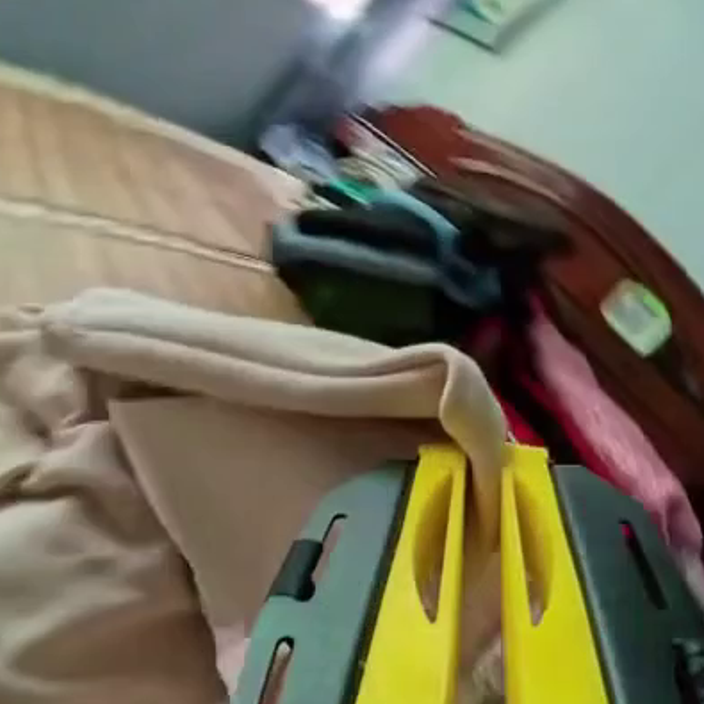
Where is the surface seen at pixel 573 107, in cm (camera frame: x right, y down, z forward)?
(108.8, -135.9, 240.5)

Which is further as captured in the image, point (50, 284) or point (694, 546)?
point (694, 546)

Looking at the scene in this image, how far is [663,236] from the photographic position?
6.674 feet

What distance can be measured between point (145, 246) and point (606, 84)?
2415 millimetres

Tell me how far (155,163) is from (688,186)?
7.235 ft

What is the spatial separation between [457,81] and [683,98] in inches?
53.50

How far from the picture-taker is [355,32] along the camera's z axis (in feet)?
10.37

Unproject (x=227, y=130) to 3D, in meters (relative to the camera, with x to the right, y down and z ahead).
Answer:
(-0.836, -1.415, 3.147)

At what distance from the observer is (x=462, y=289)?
1471 mm

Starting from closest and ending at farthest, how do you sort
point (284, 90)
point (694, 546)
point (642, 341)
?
point (694, 546)
point (642, 341)
point (284, 90)

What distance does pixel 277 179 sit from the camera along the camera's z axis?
8.051ft

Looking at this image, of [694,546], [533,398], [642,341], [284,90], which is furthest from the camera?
[284,90]

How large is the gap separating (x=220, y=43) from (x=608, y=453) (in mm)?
3008

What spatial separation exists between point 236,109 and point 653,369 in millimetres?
2839

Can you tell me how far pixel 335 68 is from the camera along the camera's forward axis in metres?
3.23

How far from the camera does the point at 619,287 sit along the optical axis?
1.96 m

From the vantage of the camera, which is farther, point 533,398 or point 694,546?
point 533,398

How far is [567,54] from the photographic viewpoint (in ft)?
8.04

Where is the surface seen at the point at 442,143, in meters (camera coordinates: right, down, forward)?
(0.456, -1.181, 2.728)

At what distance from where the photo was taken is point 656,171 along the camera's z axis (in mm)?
2087

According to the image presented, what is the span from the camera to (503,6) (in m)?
2.74

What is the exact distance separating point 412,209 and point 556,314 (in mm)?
660

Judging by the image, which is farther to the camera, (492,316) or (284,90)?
(284,90)
